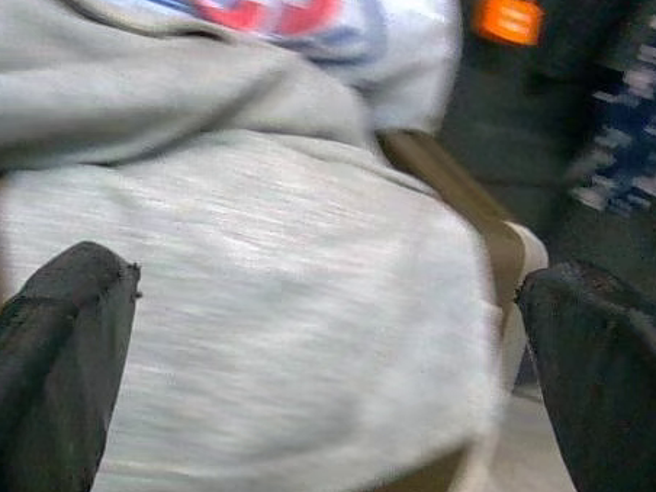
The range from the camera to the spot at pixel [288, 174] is 26 centimetres.
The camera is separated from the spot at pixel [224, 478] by 24 centimetres.
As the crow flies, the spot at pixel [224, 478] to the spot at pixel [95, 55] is 18 centimetres.
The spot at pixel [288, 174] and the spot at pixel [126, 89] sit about 8 centimetres from each other.
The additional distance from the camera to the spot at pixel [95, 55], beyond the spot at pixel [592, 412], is 14 centimetres.
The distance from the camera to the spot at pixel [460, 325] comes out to 29 centimetres.
